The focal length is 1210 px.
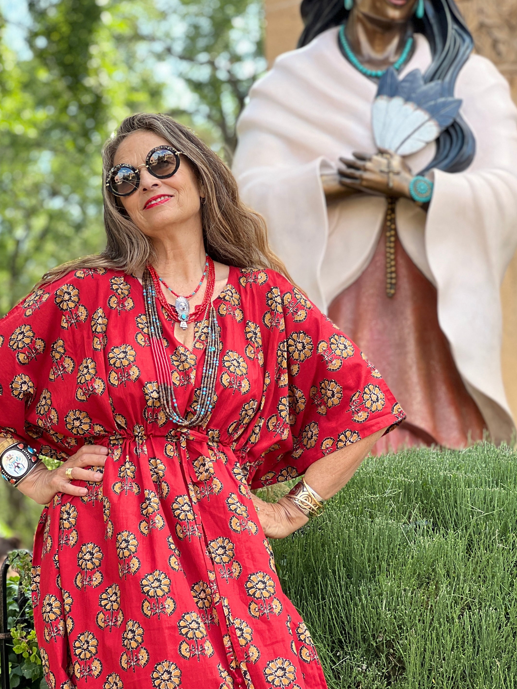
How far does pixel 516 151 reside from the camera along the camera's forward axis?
551 cm

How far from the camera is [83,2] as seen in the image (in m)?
12.2

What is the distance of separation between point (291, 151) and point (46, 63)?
27.4 feet

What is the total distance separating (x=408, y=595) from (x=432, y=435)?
1.96 meters

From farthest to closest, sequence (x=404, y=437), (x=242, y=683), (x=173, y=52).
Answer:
(x=173, y=52), (x=404, y=437), (x=242, y=683)

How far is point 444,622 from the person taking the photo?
10.7 feet

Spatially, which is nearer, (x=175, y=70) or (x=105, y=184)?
(x=105, y=184)

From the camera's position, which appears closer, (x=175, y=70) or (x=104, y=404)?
(x=104, y=404)

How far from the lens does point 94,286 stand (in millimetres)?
2918

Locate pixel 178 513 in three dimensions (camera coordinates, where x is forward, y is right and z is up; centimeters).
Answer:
(271, -18, -38)

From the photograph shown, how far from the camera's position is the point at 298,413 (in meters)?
3.09

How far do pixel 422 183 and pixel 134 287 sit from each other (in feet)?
8.33

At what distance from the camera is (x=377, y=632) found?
133 inches

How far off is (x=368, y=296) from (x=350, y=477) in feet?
7.92

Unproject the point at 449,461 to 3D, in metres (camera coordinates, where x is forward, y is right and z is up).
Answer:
(4.08, 0.65, -0.40)

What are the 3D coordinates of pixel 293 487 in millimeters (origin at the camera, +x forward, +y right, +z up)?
(3348, 96, -397)

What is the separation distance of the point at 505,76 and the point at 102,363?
20.1 ft

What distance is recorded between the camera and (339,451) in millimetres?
3023

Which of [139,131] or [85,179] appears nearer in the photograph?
[139,131]

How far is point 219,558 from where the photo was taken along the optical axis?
8.87ft

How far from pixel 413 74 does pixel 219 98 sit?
15.1 m

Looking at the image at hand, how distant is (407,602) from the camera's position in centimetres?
335

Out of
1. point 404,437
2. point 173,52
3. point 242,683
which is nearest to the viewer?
point 242,683
